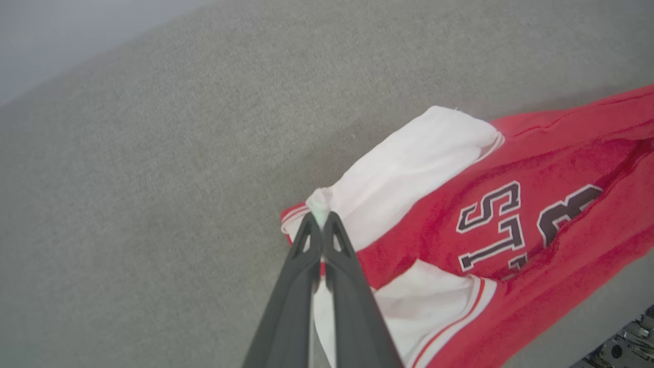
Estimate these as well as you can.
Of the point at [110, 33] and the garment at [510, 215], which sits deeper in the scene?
My answer is the point at [110, 33].
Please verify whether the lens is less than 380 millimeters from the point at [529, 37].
Yes
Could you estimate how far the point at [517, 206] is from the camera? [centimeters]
The depth is 20.5 centimeters.
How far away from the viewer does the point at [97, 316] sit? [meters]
Looks like 0.207 meters.
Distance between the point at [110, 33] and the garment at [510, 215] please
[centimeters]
53.0 centimeters
